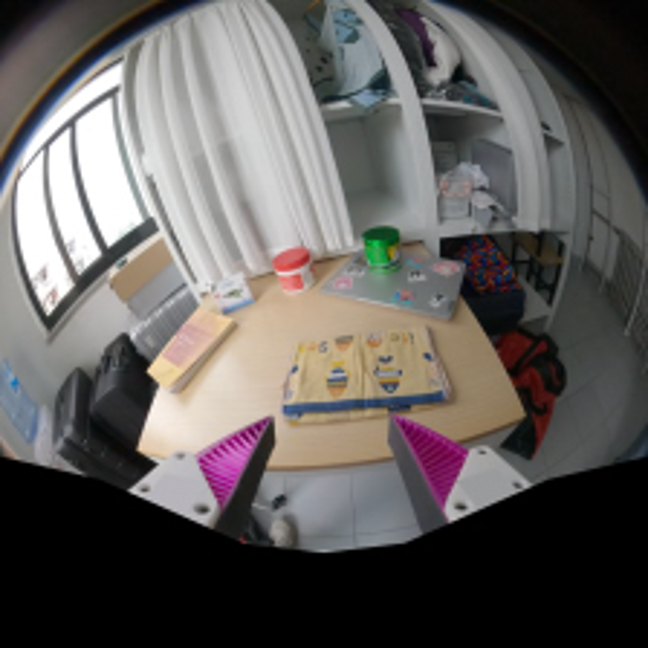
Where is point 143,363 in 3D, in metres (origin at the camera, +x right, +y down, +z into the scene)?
(-0.791, 0.173, 0.884)

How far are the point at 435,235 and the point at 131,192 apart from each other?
1.411 meters

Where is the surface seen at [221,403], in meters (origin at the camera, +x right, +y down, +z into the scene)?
(-0.191, 0.149, 0.426)

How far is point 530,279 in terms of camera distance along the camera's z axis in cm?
140.0

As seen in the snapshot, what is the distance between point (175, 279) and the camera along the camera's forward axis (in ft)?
2.981

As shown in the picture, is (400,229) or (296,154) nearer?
(296,154)

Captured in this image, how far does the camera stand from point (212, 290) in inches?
24.37

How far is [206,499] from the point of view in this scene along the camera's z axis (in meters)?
0.064

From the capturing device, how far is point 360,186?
1.154m

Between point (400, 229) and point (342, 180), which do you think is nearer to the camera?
point (400, 229)

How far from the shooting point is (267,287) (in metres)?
0.699

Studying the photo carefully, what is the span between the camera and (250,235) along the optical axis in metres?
0.633

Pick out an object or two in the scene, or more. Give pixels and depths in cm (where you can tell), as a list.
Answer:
- window [82,198]
- green cup [380,250]: 54.9 cm
- flat box [189,348]: 53.8 cm
- red cup [290,270]: 59.5 cm
- round pale-wood table [232,415]: 40.1 cm
- towel [365,371]: 40.1 cm

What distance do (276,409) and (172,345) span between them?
36.9 cm

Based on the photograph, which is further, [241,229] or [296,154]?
[241,229]

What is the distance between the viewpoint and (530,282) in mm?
1410

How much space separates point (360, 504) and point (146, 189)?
1.321m

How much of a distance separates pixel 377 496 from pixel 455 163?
4.823 ft
